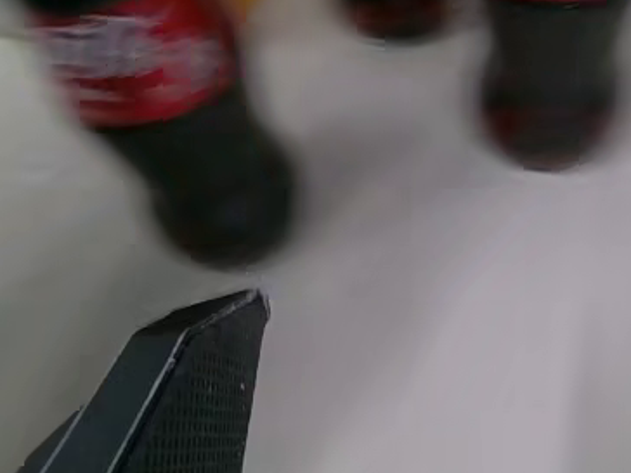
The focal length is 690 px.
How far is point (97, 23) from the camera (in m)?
0.161
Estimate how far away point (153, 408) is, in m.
0.065
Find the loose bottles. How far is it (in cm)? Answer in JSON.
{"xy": [162, 84], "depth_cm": 17.5}
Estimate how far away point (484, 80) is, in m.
0.241
